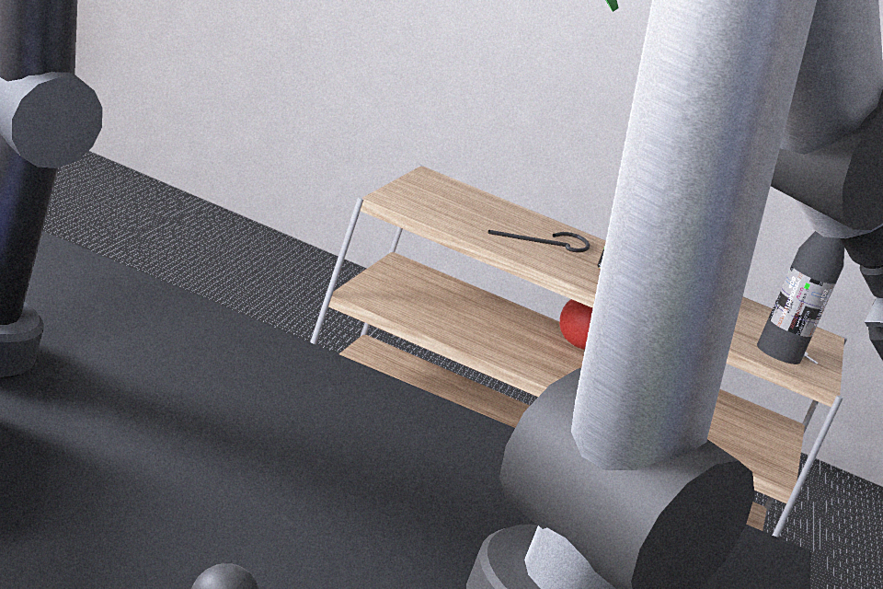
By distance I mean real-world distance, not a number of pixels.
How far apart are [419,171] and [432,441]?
3.465 ft

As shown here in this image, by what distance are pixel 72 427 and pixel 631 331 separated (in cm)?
39.6

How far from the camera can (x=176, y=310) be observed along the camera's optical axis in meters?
1.249

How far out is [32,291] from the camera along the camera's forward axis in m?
1.190

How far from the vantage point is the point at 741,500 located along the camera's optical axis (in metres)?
0.927

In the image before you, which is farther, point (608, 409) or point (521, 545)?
point (521, 545)

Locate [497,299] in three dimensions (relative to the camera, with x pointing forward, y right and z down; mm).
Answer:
(2225, 83, 8)

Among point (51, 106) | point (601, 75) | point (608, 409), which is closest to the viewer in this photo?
point (608, 409)

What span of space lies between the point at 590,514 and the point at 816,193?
0.285 metres

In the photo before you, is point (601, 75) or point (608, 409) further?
point (601, 75)

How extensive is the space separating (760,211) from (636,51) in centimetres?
290.6

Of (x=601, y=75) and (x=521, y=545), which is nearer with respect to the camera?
(x=521, y=545)

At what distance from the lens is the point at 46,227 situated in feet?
11.505

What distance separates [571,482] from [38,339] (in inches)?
15.64

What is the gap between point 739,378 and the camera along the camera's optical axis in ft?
12.422

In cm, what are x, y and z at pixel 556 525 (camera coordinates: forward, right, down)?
(92.6, 7.1, 14.2)

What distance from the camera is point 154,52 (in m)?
4.013

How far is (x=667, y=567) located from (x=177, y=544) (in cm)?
29.8

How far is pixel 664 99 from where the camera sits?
0.785m

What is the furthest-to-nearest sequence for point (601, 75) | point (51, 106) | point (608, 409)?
point (601, 75) → point (51, 106) → point (608, 409)

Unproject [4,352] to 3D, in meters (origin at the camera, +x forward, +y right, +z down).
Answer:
(1.025, -0.299, 0.040)

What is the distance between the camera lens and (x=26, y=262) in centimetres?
102.6

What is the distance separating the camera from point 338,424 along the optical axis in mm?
1148
